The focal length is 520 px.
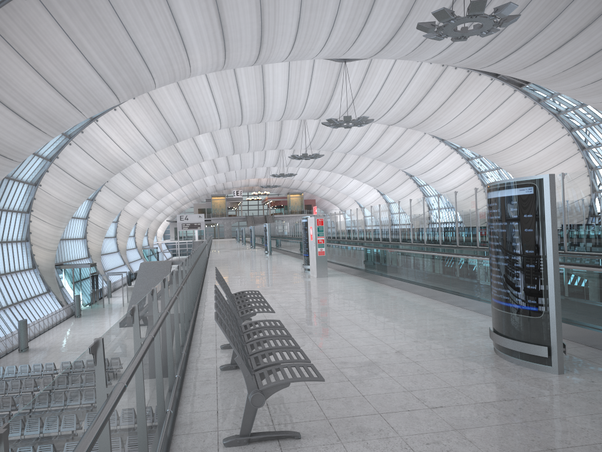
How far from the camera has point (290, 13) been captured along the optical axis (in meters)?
25.5

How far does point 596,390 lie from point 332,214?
21.2m

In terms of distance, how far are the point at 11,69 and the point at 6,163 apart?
611 centimetres

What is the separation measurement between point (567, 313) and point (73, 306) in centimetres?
4518

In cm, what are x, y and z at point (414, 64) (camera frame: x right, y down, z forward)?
(897, -1278, 4130)

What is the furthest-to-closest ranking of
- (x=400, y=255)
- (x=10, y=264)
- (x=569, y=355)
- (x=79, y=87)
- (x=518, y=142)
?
1. (x=518, y=142)
2. (x=10, y=264)
3. (x=79, y=87)
4. (x=400, y=255)
5. (x=569, y=355)

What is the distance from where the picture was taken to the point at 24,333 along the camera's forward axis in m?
30.6

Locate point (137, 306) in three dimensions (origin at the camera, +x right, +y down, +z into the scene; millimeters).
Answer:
(-937, 461, 2993)

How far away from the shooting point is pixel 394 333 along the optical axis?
23.1ft

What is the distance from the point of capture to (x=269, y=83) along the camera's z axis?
41407 millimetres

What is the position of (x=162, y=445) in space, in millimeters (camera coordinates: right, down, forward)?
(-880, 1396, 3315)

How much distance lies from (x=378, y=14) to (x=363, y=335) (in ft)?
77.2

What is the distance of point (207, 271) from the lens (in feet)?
65.3

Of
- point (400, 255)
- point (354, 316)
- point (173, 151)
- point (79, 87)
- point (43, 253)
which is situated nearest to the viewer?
point (354, 316)

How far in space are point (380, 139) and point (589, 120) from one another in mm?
25212

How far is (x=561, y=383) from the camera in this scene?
462 cm

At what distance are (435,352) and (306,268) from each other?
1139 cm

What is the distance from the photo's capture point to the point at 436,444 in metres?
3.46

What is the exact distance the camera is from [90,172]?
42387mm

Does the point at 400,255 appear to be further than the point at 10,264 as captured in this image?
No

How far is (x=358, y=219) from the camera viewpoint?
20.9 m

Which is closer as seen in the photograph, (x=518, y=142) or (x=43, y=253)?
(x=43, y=253)
